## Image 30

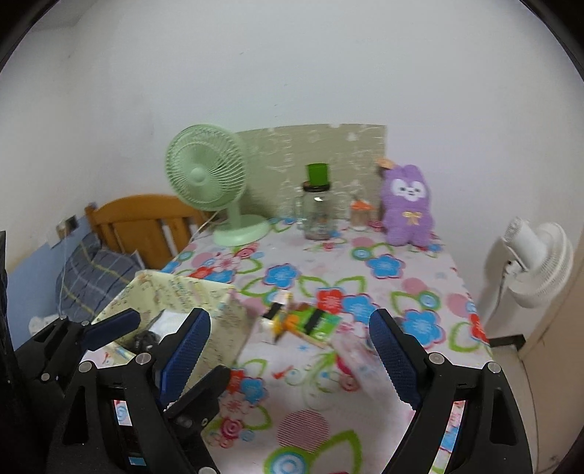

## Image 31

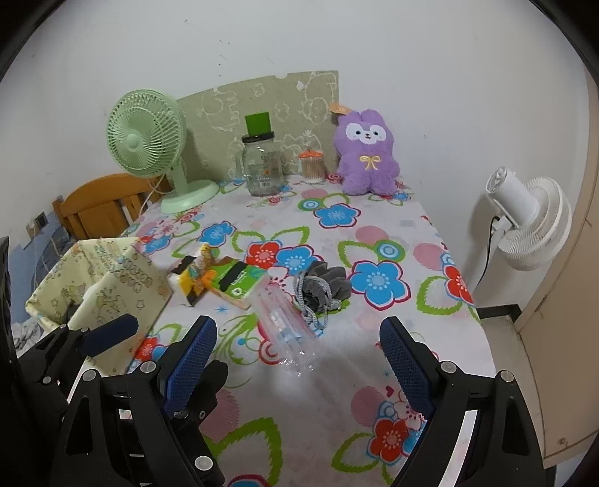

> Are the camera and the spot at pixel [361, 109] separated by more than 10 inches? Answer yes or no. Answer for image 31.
Yes.
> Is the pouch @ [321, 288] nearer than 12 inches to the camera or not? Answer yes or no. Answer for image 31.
Yes.
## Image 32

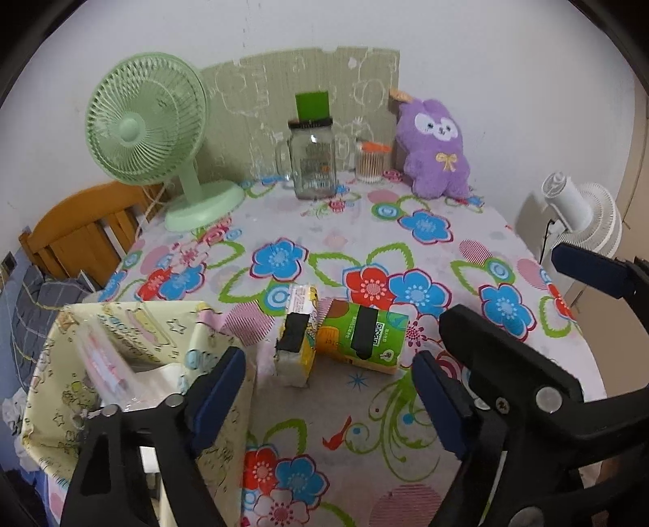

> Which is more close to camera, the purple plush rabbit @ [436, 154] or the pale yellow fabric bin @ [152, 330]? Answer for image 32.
The pale yellow fabric bin.
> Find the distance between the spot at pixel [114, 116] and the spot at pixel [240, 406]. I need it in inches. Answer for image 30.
44.0 inches.
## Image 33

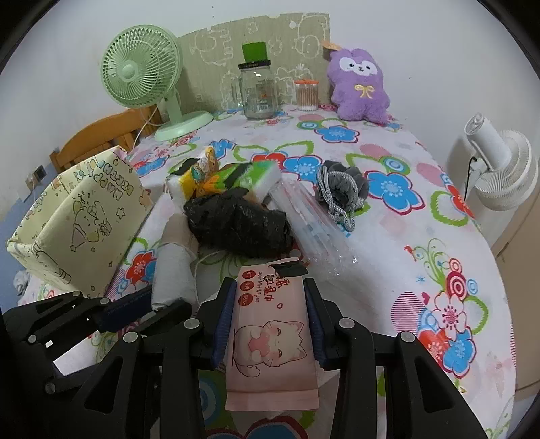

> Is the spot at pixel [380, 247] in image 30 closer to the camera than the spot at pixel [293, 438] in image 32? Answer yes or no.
No.
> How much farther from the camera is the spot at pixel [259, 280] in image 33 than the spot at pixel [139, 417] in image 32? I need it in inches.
2.3 inches.
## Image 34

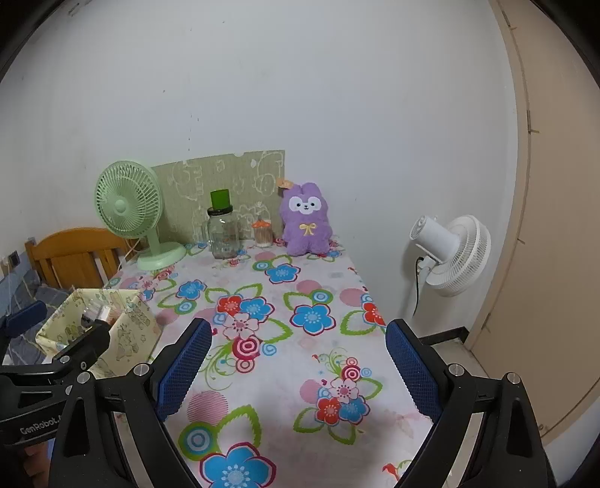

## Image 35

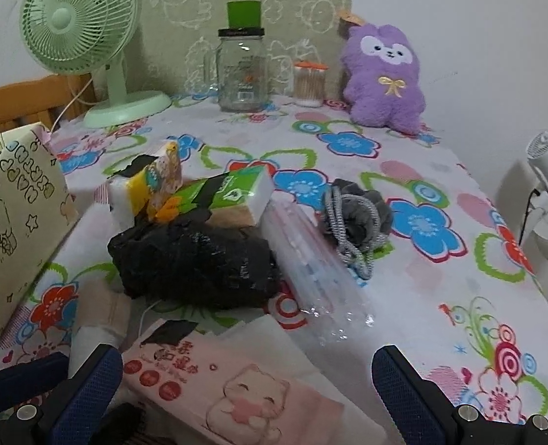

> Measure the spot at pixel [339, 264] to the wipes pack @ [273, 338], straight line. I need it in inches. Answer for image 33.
3.4 inches.
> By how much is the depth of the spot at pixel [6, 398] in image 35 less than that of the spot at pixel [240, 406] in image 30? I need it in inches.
5.6 inches.
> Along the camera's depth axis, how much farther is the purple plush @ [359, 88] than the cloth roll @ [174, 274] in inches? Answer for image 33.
8.1 inches.
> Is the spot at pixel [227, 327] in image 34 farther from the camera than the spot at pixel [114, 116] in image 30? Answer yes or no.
No.
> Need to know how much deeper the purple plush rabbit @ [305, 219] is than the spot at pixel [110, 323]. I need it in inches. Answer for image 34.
15.3 inches.
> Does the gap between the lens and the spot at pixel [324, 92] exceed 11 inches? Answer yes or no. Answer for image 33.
Yes.
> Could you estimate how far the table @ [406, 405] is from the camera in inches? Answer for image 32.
7.0 inches.
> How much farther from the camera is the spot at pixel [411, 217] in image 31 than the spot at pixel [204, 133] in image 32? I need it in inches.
4.1 inches.
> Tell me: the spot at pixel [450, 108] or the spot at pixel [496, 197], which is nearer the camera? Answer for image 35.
The spot at pixel [450, 108].
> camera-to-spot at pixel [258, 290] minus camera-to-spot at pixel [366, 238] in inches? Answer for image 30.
-5.3 inches.
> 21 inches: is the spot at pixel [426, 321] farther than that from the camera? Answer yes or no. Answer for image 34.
Yes.
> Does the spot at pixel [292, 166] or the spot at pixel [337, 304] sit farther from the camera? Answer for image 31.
The spot at pixel [292, 166].
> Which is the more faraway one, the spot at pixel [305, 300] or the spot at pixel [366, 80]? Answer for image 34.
The spot at pixel [366, 80].
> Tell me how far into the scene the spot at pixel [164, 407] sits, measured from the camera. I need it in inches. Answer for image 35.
3.5 inches.
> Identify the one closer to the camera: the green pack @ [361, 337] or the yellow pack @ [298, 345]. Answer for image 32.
The yellow pack.
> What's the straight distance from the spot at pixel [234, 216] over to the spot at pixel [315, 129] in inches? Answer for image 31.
12.1 inches.
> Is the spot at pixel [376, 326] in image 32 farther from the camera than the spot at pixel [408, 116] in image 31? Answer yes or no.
No.
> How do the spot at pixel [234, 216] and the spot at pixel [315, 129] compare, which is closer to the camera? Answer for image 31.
The spot at pixel [234, 216].
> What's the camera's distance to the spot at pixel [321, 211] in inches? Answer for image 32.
15.3 inches.
